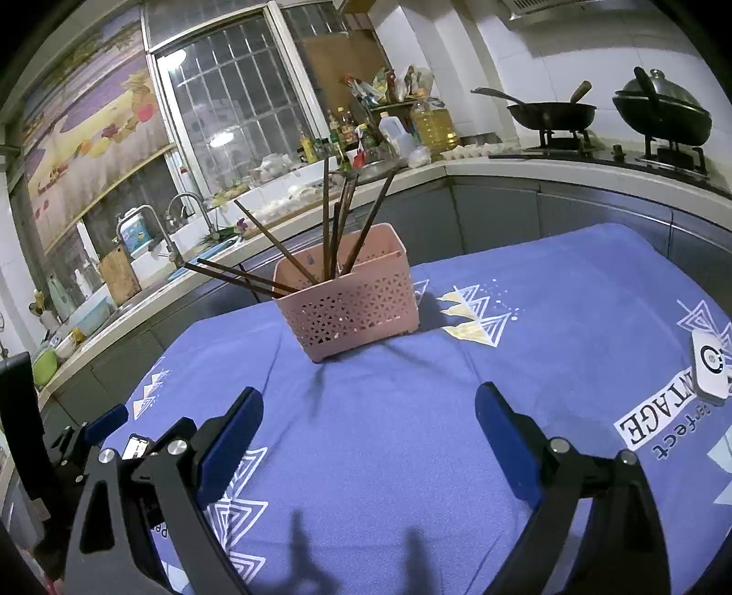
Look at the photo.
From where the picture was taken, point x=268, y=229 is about 81.0 cm away.
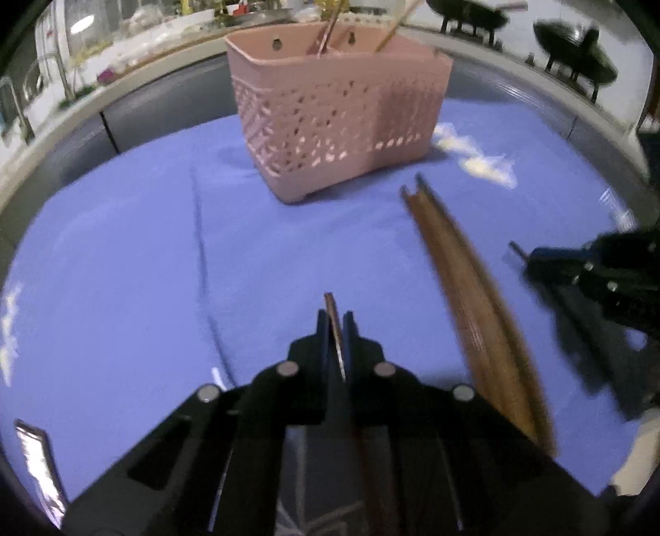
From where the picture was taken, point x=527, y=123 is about 35.8 cm away.
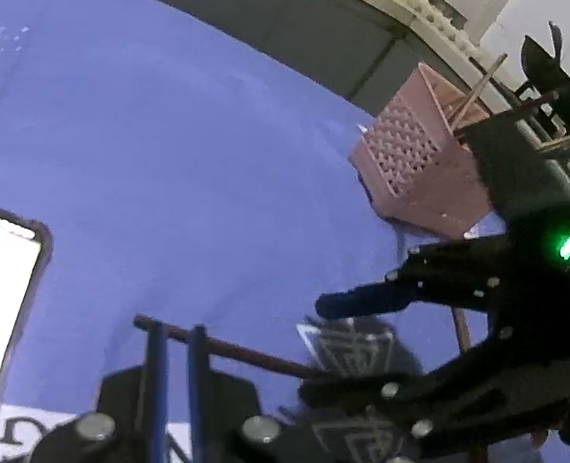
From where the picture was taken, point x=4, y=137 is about 21.6 cm away.
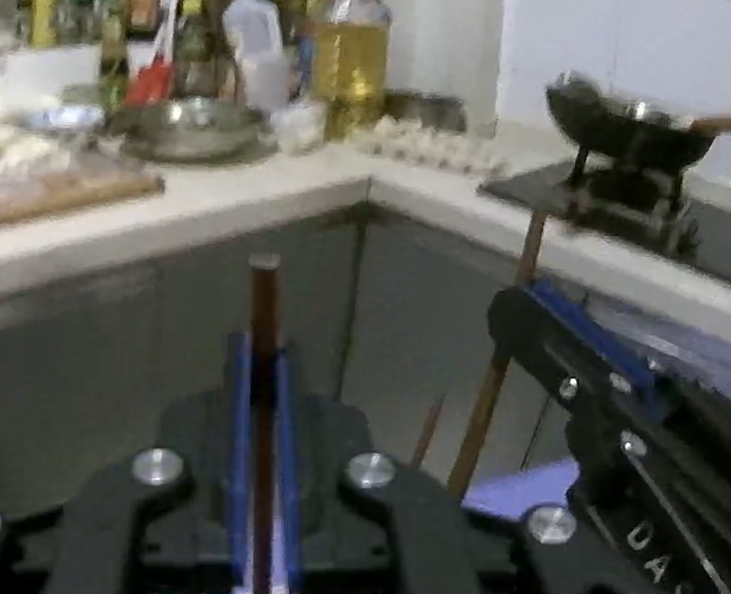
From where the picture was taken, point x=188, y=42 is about 96.3 cm away.
